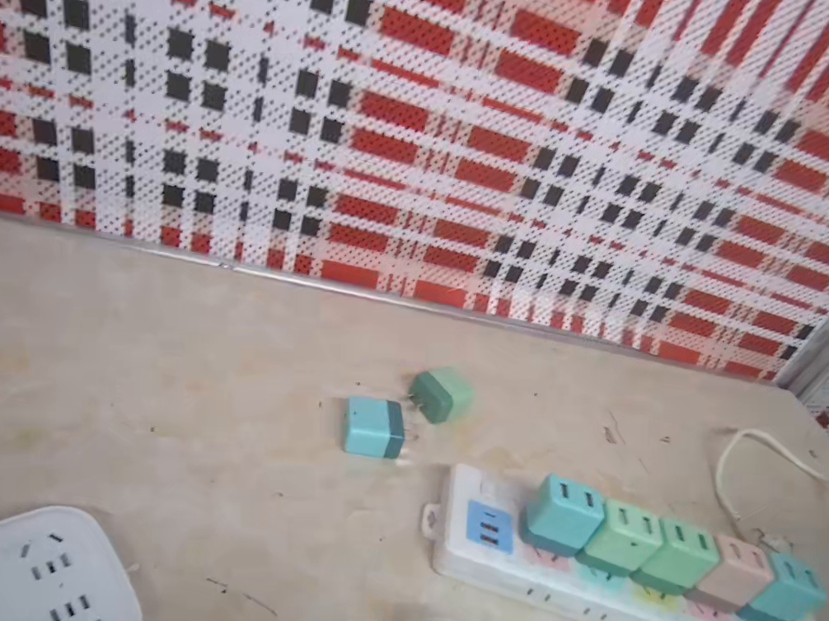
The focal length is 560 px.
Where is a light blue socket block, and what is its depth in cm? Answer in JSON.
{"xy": [566, 515], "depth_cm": 36.4}
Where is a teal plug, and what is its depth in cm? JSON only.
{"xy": [374, 418], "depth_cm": 43.5}
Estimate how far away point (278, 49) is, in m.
0.496
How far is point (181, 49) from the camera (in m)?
0.485
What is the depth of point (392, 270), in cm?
66.5
